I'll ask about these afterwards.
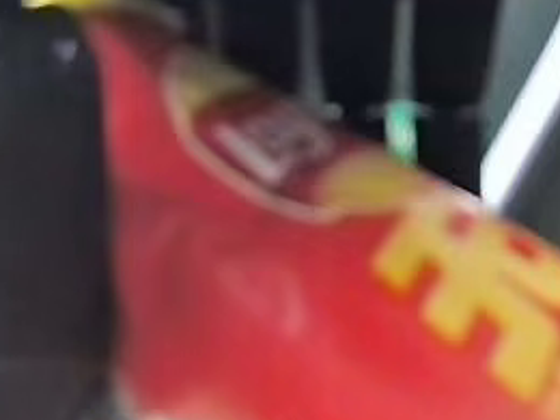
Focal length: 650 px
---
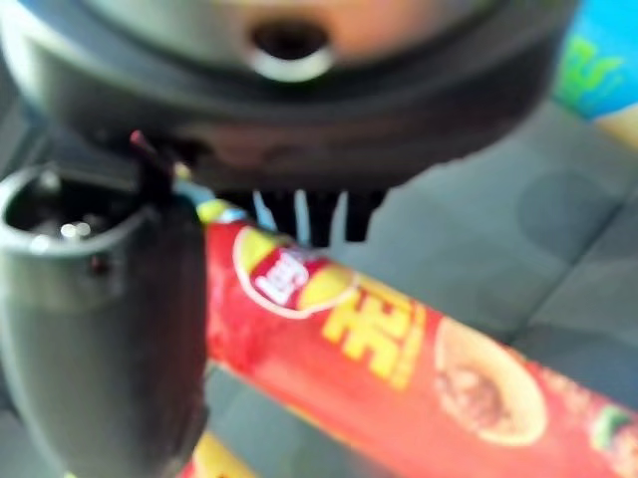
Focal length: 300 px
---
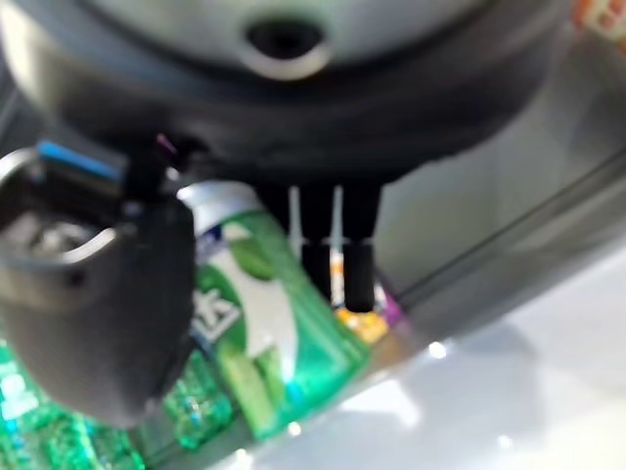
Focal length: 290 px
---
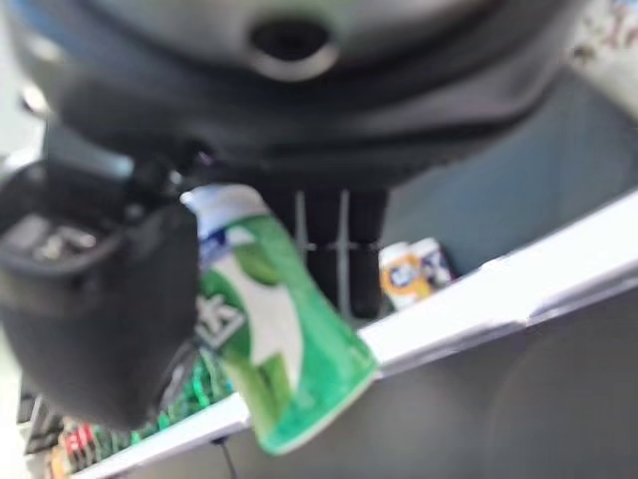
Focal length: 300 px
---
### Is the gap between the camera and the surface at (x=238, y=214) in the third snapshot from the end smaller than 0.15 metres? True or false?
True

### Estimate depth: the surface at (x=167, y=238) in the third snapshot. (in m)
Roughly 0.051 metres

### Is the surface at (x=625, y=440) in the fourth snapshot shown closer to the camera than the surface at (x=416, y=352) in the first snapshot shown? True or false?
False

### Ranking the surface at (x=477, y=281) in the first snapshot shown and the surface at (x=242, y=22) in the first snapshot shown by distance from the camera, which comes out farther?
The surface at (x=242, y=22) in the first snapshot shown

